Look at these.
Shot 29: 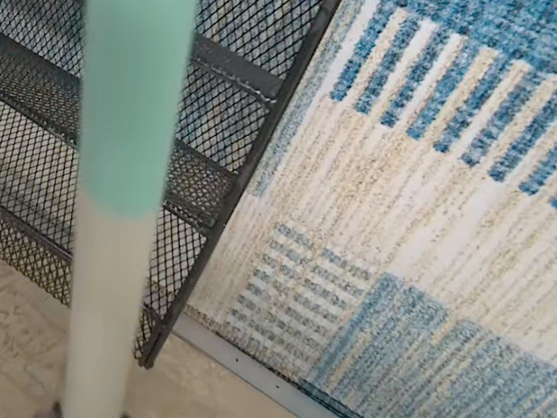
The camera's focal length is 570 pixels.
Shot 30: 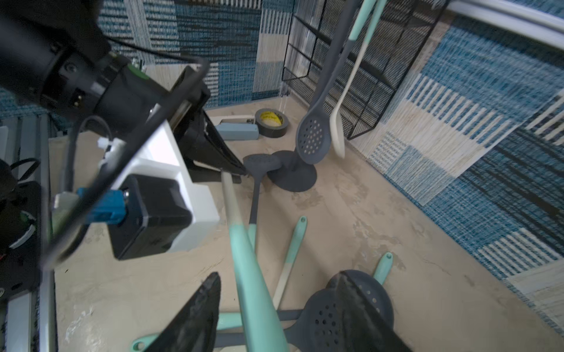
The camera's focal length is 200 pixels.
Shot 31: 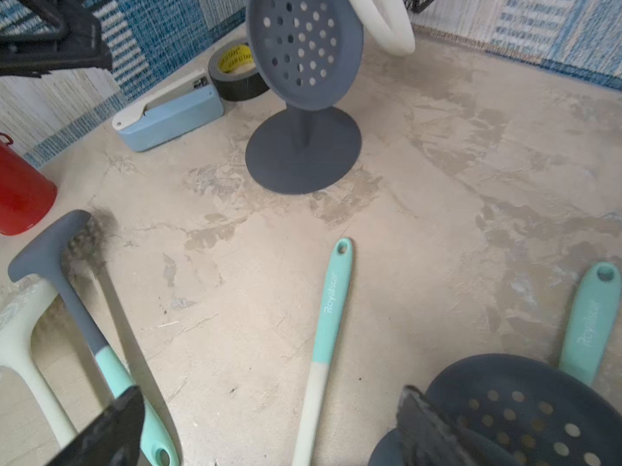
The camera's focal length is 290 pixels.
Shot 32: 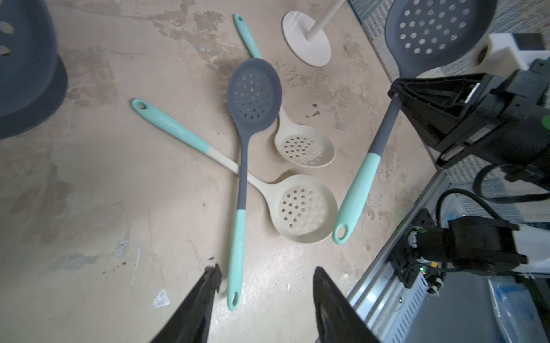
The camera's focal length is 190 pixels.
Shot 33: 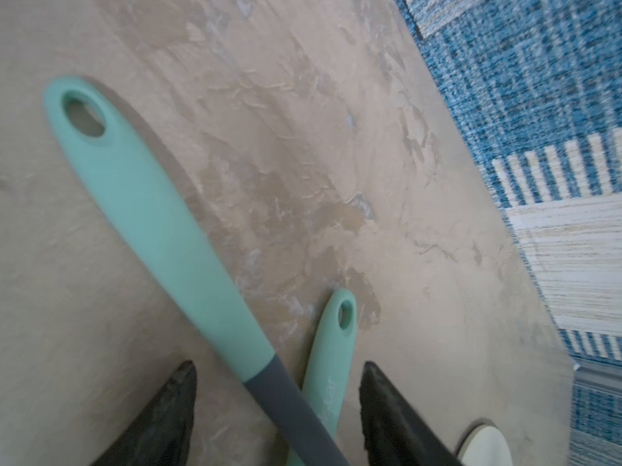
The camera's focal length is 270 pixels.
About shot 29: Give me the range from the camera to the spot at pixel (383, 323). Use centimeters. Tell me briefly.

Approximately 43.5 centimetres.

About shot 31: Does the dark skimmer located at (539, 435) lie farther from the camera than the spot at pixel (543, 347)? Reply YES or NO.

NO

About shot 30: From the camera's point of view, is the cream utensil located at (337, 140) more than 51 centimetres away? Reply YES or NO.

NO

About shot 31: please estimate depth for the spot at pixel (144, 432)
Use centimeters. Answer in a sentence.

The camera is 20.9 centimetres from the spot at pixel (144, 432).

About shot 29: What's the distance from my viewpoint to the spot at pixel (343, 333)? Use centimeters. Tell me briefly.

Close to 44.8 centimetres.

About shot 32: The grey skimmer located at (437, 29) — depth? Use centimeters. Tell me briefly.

22.3 centimetres from the camera.

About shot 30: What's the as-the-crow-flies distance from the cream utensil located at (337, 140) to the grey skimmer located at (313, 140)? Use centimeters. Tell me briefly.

~5.0 centimetres

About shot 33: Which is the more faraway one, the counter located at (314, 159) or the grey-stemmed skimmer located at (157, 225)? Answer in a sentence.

The farther one is the counter.

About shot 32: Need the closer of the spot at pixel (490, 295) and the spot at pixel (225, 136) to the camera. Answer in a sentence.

I'd say the spot at pixel (225, 136).

